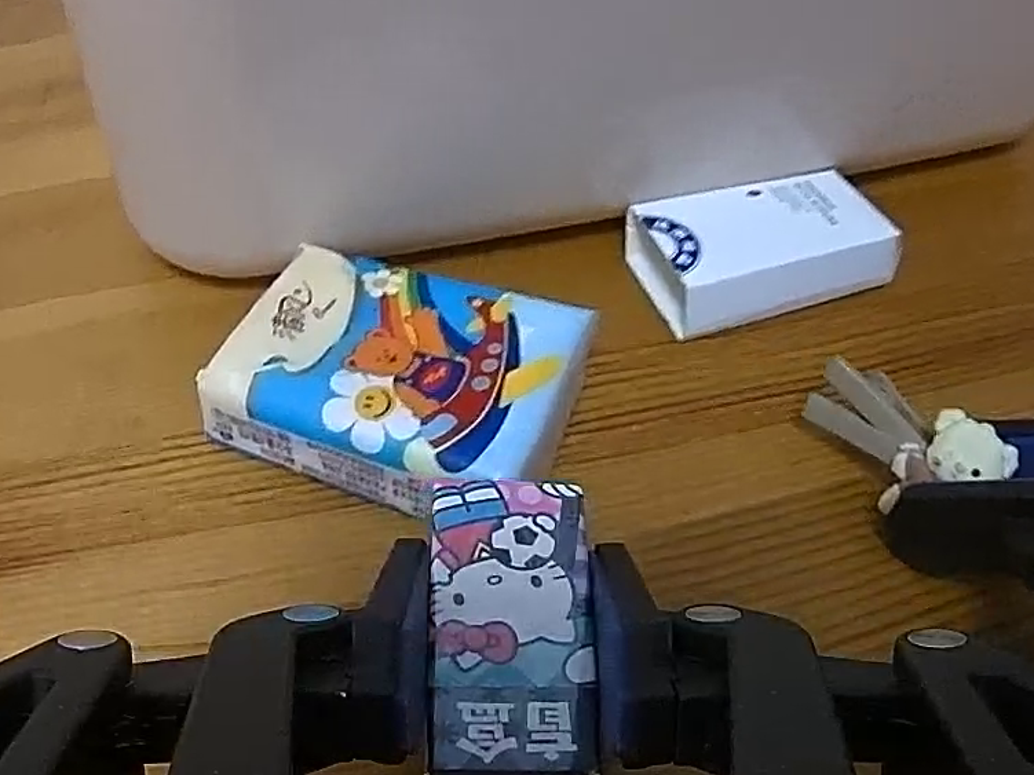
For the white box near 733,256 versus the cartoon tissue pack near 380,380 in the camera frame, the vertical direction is up.
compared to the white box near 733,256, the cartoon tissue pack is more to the left in this shot.
